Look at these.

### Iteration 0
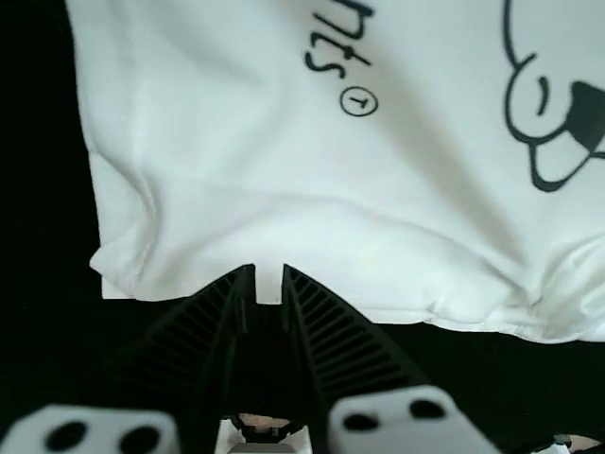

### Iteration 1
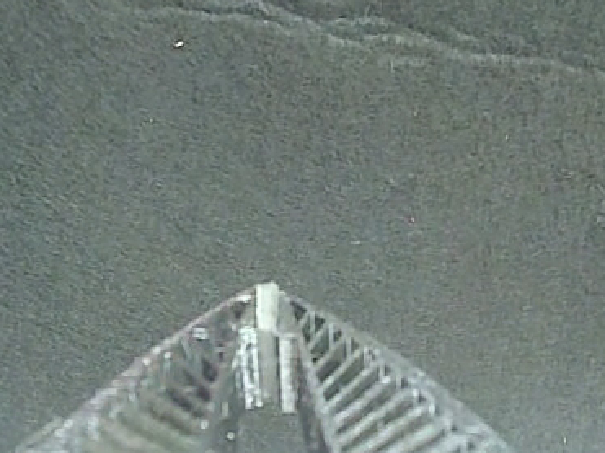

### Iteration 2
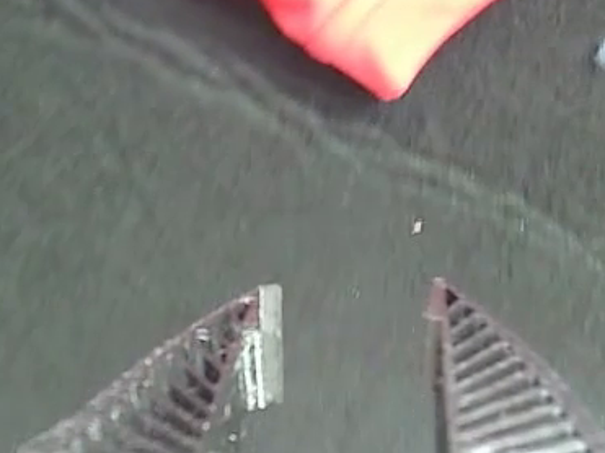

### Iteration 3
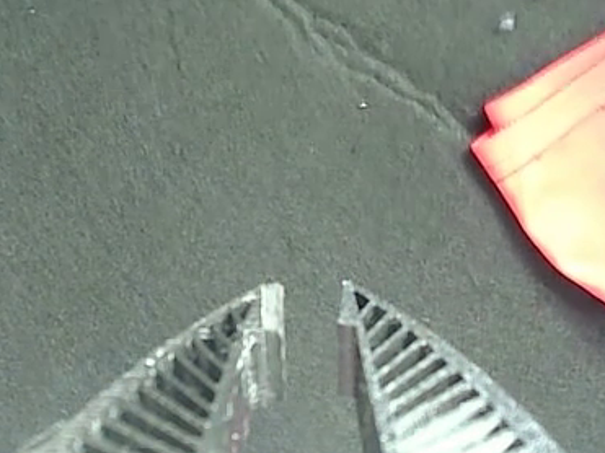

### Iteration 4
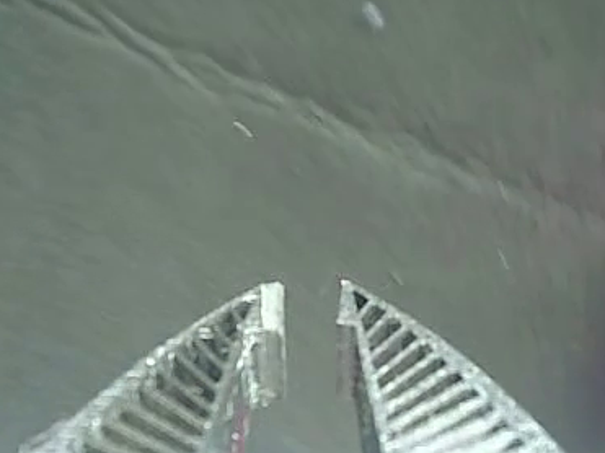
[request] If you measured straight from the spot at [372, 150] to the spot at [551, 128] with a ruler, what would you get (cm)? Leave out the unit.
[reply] 7.9
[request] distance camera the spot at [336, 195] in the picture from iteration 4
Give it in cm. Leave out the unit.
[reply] 33.6
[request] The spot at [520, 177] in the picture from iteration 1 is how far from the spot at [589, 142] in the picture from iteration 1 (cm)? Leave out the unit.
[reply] 2.7
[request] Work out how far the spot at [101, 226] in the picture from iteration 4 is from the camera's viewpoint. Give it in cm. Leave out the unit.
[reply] 36.1
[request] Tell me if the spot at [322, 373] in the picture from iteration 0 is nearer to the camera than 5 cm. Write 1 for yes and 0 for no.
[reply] 0
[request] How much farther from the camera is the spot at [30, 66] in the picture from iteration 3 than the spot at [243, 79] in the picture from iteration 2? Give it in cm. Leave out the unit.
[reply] 15.9
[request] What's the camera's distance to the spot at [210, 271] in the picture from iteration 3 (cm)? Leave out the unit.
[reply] 34.3
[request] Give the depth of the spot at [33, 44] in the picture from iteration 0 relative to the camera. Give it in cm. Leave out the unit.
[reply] 14.0
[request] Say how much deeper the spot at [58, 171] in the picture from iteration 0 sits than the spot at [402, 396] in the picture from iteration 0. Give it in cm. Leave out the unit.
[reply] 8.5
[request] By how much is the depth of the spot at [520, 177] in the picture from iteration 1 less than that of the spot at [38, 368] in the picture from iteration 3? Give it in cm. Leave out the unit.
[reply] 9.4
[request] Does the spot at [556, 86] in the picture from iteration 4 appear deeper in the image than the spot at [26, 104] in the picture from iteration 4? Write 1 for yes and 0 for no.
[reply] 0
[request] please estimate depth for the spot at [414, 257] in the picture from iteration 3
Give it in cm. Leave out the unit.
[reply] 33.2
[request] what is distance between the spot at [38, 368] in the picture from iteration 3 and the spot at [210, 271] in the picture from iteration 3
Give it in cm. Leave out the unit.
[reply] 9.8
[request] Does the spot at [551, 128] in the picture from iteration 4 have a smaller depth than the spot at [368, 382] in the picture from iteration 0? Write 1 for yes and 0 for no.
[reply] 0
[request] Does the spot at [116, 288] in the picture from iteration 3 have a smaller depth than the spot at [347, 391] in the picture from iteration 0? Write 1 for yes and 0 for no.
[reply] 0
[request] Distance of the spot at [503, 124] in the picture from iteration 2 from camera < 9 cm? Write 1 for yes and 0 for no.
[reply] 0
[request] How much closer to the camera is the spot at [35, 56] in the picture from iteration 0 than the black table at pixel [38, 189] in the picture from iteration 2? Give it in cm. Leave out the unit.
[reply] 10.3
